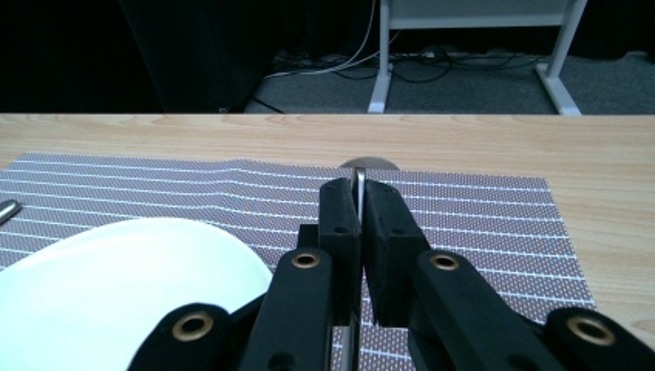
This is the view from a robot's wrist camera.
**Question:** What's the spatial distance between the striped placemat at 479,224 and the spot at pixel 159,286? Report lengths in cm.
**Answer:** About 18.9 cm

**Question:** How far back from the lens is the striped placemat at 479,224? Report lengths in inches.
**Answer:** About 7.9 in

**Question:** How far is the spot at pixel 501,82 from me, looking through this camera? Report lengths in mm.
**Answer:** About 1514 mm

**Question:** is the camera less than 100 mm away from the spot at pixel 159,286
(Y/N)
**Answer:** N

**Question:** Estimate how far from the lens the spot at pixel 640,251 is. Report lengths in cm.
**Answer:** About 17.6 cm

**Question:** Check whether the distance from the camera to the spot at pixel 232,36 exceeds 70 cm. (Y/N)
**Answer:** Y

